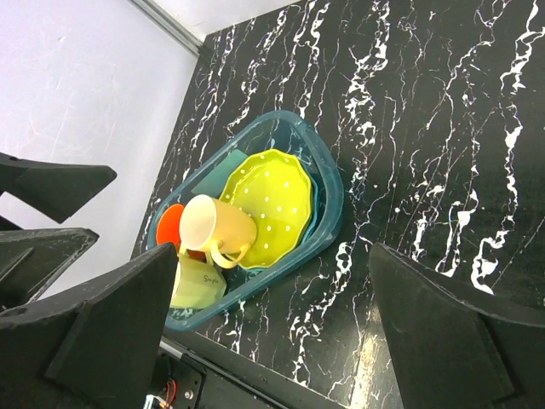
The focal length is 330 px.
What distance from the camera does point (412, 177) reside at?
446 mm

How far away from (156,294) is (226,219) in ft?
1.165

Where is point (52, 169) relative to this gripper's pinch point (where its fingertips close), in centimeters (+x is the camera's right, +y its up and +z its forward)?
(-18.7, 5.2, 12.9)

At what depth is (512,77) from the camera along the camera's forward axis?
41.0 cm

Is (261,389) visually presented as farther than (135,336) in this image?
Yes

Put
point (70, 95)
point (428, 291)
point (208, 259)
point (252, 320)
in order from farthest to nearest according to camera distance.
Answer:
point (70, 95), point (208, 259), point (252, 320), point (428, 291)

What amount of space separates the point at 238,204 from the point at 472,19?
0.446 meters

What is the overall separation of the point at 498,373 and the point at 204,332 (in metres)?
0.569

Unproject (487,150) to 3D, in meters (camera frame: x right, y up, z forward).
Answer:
(0.257, 0.070, 0.401)

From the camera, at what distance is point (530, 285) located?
33.8 centimetres

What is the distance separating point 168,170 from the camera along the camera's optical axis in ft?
2.639

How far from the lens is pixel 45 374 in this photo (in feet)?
0.209

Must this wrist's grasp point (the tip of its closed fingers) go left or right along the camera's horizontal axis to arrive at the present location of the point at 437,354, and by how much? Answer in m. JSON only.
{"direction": "right", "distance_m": 0.046}

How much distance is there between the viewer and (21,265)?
0.213 m

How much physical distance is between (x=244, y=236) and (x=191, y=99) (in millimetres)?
489

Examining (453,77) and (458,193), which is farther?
(453,77)

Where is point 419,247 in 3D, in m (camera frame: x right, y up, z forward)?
(0.179, -0.049, 0.413)

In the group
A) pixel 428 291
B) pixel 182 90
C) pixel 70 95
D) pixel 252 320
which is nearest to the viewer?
pixel 428 291

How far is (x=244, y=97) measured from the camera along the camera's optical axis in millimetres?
716

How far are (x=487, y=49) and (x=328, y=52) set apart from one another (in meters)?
0.264

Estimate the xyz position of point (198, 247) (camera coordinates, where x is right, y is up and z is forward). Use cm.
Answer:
(-10.8, -5.5, 46.8)

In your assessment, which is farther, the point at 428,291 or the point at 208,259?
the point at 208,259

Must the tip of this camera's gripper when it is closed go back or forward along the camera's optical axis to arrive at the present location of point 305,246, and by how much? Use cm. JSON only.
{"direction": "forward", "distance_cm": 26.2}

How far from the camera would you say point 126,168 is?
82.7 centimetres

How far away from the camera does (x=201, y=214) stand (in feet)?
1.600

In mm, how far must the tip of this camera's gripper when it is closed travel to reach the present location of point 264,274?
296

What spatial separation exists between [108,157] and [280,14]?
516 mm
